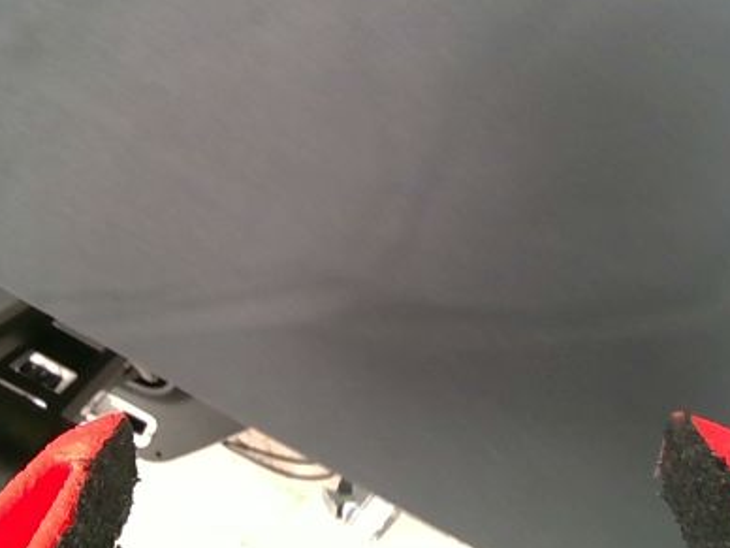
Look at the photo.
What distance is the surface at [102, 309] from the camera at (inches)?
It's roughly 8.3 in from the lens.
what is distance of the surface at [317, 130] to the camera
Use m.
About 0.179 m from the camera.
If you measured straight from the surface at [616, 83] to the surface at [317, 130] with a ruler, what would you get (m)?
Around 0.070 m, point to point.
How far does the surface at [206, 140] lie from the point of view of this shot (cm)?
Roughly 18.4 cm from the viewpoint.
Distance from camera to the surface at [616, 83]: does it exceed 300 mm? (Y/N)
N
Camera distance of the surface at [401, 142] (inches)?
Maybe 7.0 in.
